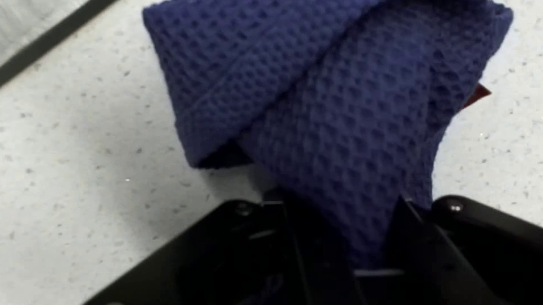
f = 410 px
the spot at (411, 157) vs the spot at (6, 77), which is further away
The spot at (6, 77).
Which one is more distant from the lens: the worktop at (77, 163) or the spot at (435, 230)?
The worktop at (77, 163).
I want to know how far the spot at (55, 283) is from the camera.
212 millimetres.
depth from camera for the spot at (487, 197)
212 millimetres.
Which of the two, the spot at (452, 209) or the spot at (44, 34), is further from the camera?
The spot at (44, 34).
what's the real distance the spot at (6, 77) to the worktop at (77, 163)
49 millimetres.
